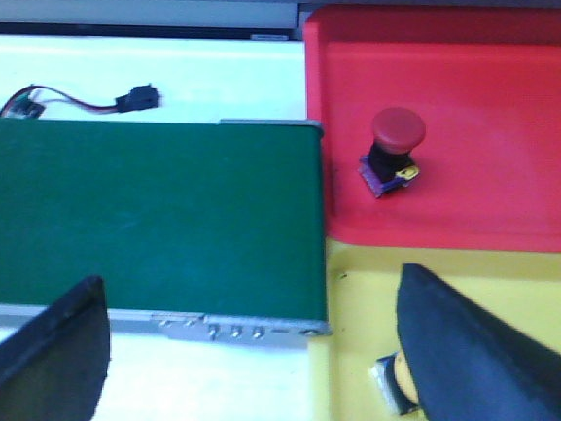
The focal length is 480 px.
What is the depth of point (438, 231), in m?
0.360
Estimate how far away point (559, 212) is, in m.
0.396
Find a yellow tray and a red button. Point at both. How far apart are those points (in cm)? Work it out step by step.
Yellow tray: pixel (516, 285), depth ≈ 36.8 cm
Red button: pixel (398, 126), depth ≈ 35.1 cm
Offset across the image ≈ 15.3 cm
Depth offset = 36.8 - 35.1 = 1.7 cm
Distance = √(offset across the image² + depth offset²) = √(15.3² + 1.7²) = 15.4 cm
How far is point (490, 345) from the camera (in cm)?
7.8
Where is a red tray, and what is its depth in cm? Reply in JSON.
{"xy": [475, 70], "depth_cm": 47.4}
